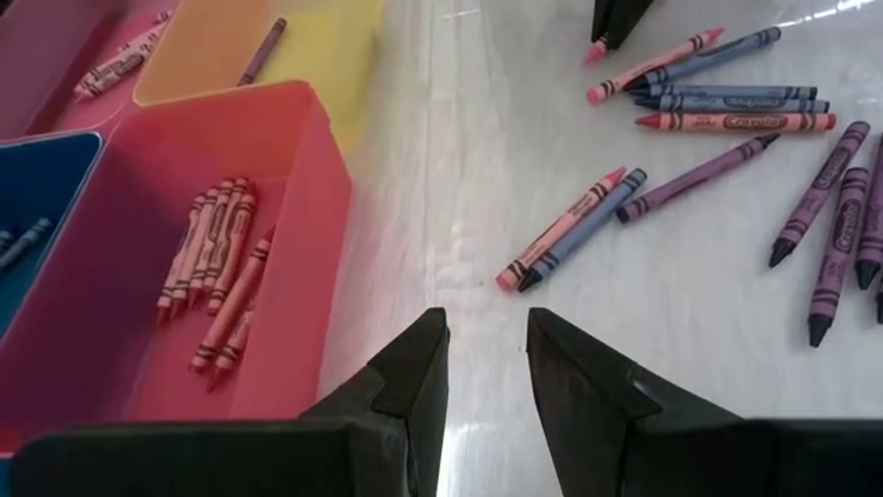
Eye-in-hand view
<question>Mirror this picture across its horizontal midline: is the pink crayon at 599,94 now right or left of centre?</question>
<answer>Right.</answer>
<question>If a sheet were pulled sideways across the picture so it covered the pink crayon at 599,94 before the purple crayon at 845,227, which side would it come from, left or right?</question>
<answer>Left.</answer>
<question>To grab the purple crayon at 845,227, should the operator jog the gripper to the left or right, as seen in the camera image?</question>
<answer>Right.</answer>
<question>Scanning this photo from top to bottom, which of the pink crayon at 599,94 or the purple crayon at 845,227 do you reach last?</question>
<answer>The purple crayon.</answer>
